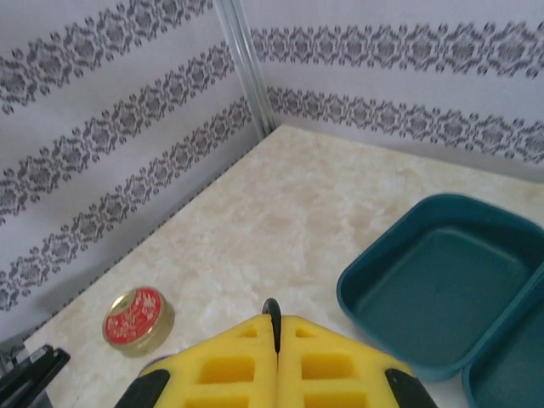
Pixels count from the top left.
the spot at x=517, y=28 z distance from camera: 42.3 cm
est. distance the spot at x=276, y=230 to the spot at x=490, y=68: 40.8 cm
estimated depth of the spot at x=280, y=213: 63.1 cm
